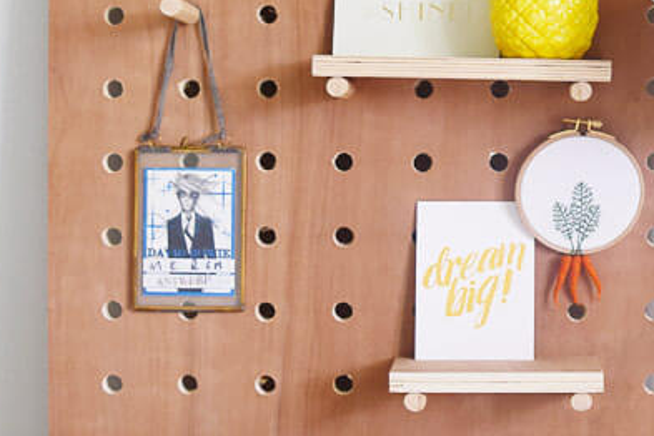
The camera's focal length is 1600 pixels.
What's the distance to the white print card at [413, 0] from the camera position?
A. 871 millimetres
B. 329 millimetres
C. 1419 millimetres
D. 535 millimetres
C.
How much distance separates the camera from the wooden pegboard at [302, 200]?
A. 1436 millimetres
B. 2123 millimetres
A.
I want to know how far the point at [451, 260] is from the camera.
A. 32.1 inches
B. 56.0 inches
B.
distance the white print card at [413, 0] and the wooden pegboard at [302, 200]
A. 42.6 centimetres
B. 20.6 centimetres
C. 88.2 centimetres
B.
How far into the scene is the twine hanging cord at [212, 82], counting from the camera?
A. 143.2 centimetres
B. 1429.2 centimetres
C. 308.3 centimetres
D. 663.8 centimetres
A.
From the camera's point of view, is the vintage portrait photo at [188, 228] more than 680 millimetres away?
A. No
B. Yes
B.
